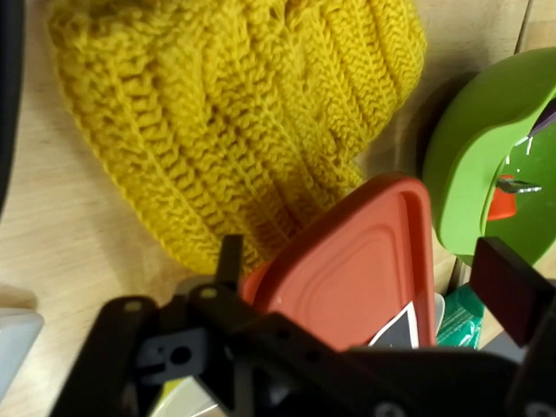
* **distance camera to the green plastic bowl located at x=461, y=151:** 24 cm
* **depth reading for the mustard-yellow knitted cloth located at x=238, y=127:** 19 cm
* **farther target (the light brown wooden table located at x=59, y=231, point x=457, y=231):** point x=457, y=231
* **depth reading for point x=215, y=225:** 20 cm
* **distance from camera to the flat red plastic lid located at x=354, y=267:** 22 cm
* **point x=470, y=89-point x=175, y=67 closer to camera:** point x=175, y=67
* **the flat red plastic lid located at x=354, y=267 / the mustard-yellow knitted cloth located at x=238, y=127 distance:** 9 cm
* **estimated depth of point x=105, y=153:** 17 cm
